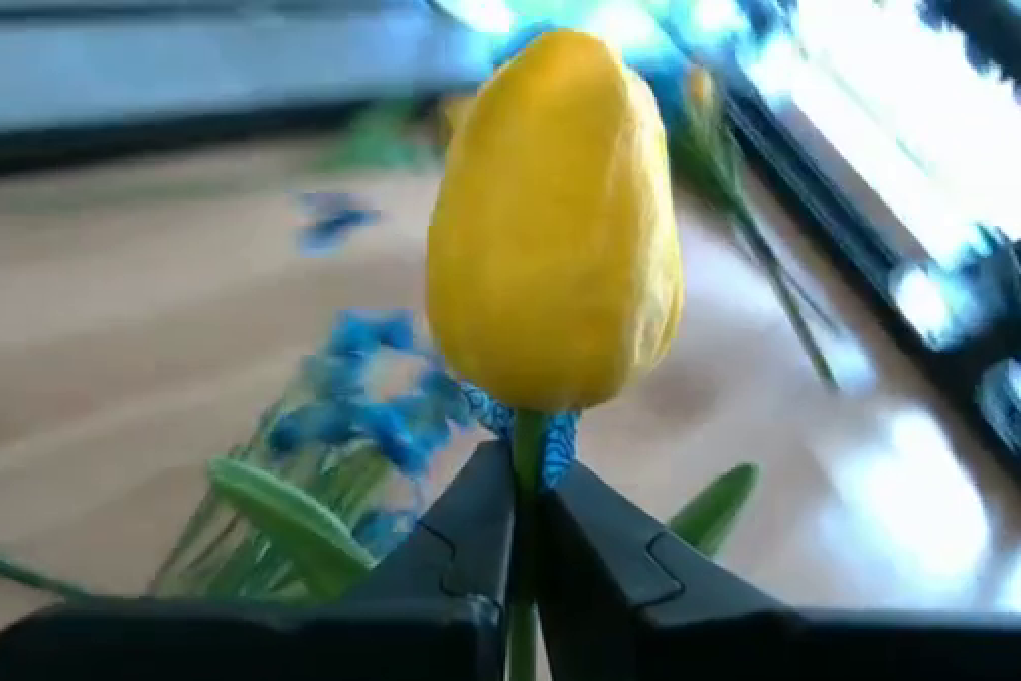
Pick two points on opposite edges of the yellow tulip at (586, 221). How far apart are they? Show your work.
Real span ~ 3.2 cm
Endpoints: (431, 221), (675, 221)
Span in pixels = 675 - 431 = 244 px
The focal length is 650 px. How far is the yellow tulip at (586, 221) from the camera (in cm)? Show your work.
Distance from the camera = focal length * real span / span in pixels = 650 * 3.2 / 244 = 8.5 cm
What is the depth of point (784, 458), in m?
0.446
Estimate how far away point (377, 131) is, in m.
0.449
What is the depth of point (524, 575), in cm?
9.1
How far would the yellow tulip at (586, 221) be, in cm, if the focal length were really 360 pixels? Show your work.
Distance from the camera = focal length * real span / span in pixels = 360 * 3.2 / 244 = 4.7 cm
